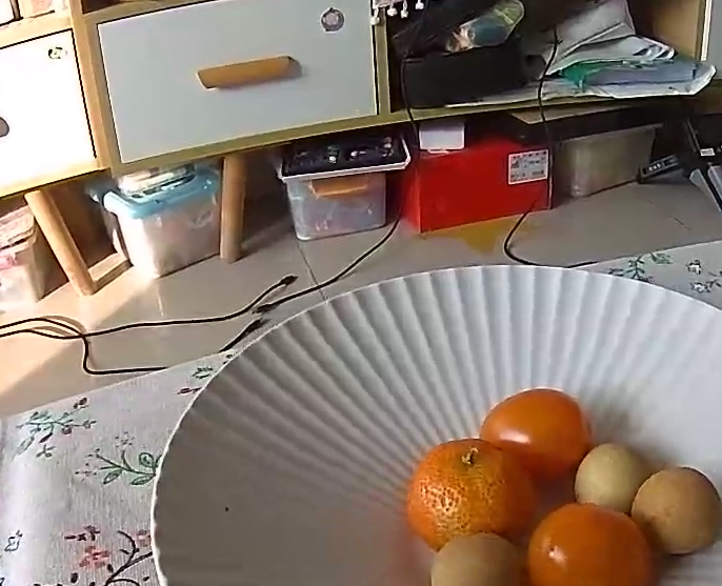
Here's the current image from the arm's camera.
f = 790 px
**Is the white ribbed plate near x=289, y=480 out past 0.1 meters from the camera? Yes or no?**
yes

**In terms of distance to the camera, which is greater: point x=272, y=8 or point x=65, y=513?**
point x=272, y=8

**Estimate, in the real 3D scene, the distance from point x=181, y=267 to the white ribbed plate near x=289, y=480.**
0.957 meters

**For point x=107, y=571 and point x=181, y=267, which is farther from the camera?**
point x=181, y=267

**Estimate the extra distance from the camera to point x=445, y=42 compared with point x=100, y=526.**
0.793 meters

